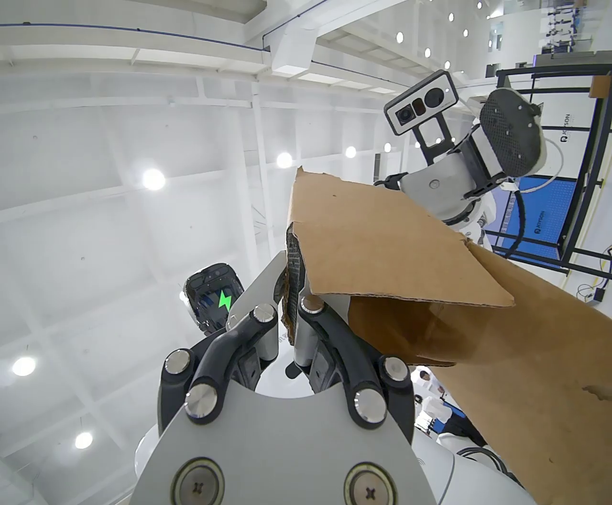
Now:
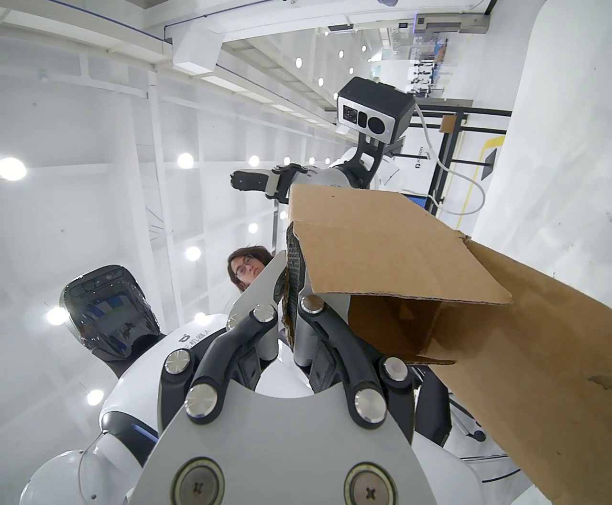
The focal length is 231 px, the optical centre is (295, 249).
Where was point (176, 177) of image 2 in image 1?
[276, 176]
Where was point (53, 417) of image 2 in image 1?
hidden
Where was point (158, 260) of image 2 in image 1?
[263, 250]
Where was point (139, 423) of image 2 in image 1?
hidden
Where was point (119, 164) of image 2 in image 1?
[233, 168]
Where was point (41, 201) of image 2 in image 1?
[179, 201]
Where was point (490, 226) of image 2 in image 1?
out of view
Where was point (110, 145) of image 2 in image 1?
[226, 152]
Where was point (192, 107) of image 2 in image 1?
[290, 108]
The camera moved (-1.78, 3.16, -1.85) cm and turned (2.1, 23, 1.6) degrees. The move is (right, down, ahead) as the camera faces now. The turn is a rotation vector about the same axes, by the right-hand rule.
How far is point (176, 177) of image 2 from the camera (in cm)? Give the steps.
In image 1: (276, 176)
Lens distortion: small
Corrected for the turn = (276, 176) rotated by (-2.1, -23, -1.6) degrees = (172, 179)
Parallax in x = 172 − 176 = -4 px, too small to triangulate
Depth by eye ≈ 348.2 cm
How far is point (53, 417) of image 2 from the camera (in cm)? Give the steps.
In image 1: hidden, so can't triangulate
Depth by eye ≈ 278.1 cm
